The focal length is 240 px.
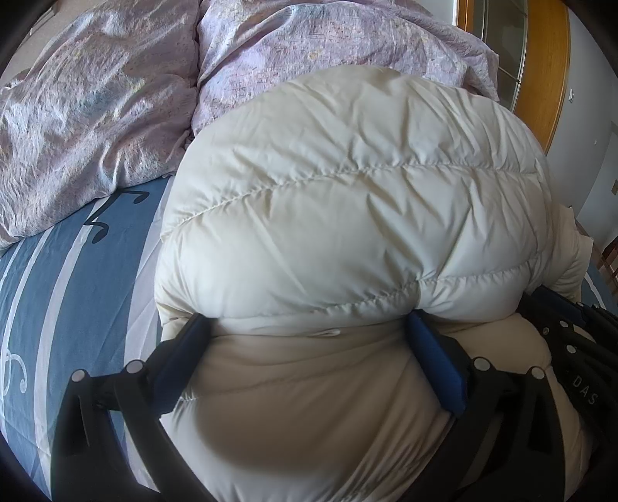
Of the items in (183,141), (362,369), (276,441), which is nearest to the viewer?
(276,441)

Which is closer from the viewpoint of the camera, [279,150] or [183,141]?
[279,150]

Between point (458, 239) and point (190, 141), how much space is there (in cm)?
32.1

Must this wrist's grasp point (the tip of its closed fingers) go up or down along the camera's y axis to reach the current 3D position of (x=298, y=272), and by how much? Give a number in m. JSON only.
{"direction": "up", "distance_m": 0.028}

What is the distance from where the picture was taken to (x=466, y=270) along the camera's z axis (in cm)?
7.9

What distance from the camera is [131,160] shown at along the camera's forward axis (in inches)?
8.69

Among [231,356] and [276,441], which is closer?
[276,441]

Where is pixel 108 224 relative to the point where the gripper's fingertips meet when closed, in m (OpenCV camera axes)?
(-0.233, -0.067, 0.073)

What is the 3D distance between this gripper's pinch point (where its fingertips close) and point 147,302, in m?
0.118

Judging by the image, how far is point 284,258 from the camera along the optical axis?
0.254ft

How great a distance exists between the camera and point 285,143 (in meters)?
0.079

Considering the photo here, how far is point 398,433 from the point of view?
6.1 cm

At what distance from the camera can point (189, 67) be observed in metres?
0.226

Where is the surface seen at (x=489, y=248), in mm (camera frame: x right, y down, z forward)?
(71, -1, 73)

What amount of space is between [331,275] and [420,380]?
57mm

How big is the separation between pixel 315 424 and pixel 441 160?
4.19 inches

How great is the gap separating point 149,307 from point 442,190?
187mm

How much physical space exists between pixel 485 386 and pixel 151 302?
0.634 feet

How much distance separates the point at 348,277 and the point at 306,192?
0.032 m

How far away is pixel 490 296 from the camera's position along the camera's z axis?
0.269 feet

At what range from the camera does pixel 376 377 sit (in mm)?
80

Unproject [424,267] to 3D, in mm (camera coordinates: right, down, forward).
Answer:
(44, 6, 81)

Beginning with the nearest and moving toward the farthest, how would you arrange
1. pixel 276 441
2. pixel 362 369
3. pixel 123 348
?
pixel 276 441 < pixel 362 369 < pixel 123 348

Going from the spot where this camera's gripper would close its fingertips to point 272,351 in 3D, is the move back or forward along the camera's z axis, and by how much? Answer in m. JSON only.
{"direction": "back", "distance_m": 0.044}

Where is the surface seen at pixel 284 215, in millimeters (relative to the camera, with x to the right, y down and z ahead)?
(-8, -12, 78)

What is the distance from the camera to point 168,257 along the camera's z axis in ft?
0.304

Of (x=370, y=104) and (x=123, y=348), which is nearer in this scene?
(x=370, y=104)
